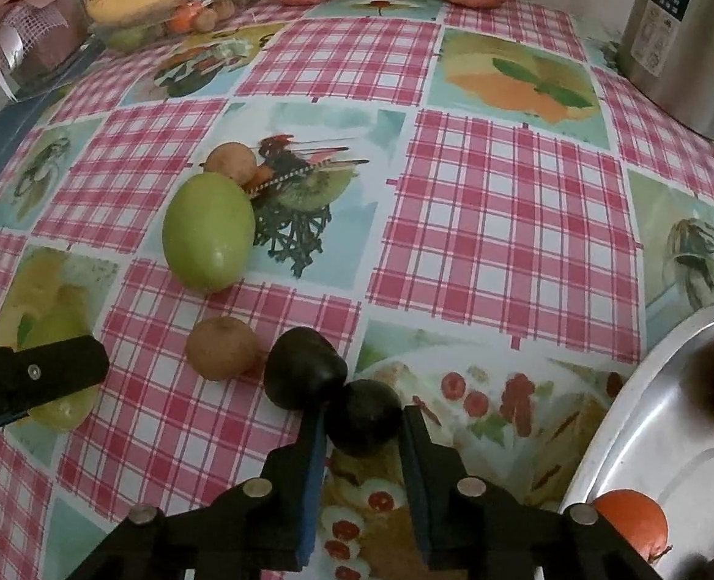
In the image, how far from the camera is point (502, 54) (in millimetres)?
217

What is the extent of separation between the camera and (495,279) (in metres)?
0.147

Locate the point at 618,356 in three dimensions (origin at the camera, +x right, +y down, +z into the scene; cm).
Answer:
(10.9, 2.5, 12.7)

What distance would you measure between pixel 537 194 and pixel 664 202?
8.9 cm

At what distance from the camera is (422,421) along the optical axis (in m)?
0.107

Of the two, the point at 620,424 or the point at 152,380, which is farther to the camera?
the point at 152,380

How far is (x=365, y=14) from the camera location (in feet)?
0.854

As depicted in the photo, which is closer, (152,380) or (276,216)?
(152,380)

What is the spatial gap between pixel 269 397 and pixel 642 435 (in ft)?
0.478

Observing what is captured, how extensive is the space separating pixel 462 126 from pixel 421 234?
0.253 feet

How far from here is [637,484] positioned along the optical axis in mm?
102

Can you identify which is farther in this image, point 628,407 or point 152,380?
point 152,380

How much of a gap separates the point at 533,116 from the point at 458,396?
167mm

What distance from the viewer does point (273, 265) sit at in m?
0.159

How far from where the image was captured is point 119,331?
153 mm

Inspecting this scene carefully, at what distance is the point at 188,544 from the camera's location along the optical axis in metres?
0.057

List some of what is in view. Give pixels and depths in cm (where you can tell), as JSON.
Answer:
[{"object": "pink wrapped bouquet", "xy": [2, 23]}, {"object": "kiwi", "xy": [223, 349], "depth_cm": 12.4}, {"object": "steel thermos", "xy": [700, 11]}, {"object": "metal plate", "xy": [666, 470]}, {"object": "dark round fruit", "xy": [363, 418], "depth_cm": 10.8}]

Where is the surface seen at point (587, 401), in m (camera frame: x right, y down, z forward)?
(0.089, 0.042, 0.121)
